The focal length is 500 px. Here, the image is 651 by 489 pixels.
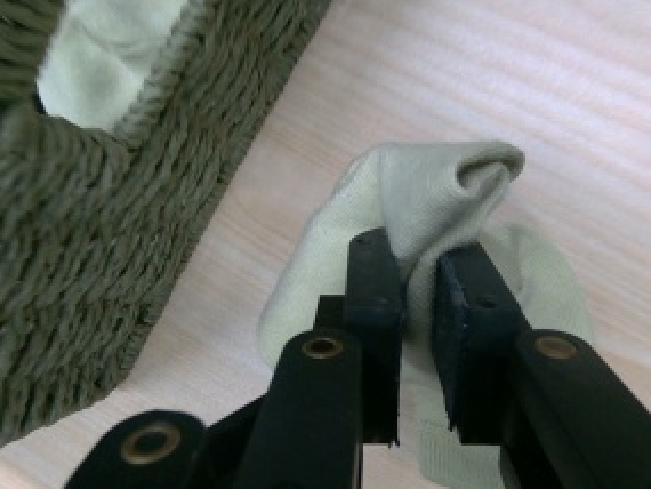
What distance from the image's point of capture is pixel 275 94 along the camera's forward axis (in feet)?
0.567

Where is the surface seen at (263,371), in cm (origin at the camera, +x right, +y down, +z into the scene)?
(-2.2, 4.5, 18.1)

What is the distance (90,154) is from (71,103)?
6.7 centimetres

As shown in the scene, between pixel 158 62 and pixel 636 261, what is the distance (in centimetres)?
15.3

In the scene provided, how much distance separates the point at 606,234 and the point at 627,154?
2.7 centimetres

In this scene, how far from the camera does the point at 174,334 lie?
187mm

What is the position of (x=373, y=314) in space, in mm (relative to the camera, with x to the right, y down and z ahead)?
(8, 11, 78)

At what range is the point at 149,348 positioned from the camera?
189 millimetres

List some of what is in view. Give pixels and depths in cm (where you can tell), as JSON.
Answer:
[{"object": "pale green sock", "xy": [432, 195]}, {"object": "basket", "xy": [7, 229], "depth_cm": 9.7}]

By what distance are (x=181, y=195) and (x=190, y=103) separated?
0.108ft

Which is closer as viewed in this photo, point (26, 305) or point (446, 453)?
point (26, 305)

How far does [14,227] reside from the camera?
0.323 feet

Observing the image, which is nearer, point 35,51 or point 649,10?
point 35,51

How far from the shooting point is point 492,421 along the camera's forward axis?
79 millimetres

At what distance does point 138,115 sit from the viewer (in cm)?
11.3

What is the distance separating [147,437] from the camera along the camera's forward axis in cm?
6.0

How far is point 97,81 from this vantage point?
158 millimetres
